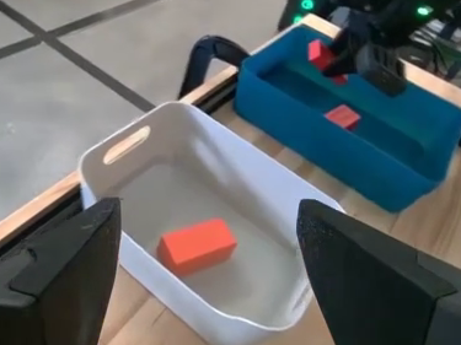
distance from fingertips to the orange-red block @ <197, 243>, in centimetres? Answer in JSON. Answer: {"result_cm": 23.1}
